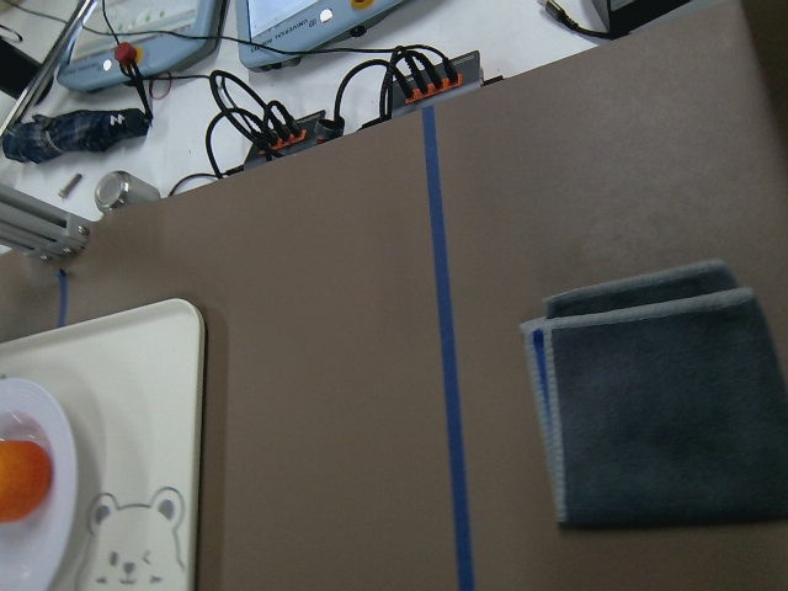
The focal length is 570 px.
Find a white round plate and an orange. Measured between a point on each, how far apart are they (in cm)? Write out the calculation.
White round plate: at (33, 541), depth ≈ 49.4 cm
Orange: at (26, 467), depth ≈ 48.0 cm
Difference in the image plane ≈ 6.9 cm
Depth difference = 49.4 - 48.0 = 1.4 cm
Straight-line distance = sqrt(difference in the image plane^2 + depth difference^2) = sqrt(6.9^2 + 1.4^2) = 7.0 cm
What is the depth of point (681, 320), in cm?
31.8
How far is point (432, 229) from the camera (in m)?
0.41
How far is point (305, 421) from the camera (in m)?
0.42
